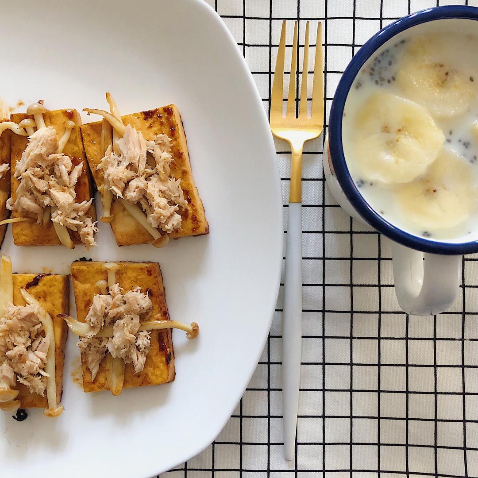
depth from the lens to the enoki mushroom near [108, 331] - 34 cm
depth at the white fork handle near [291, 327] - 34 cm
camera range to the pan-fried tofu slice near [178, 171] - 34 cm
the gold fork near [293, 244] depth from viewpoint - 34 cm
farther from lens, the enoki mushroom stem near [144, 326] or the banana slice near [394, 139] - The enoki mushroom stem
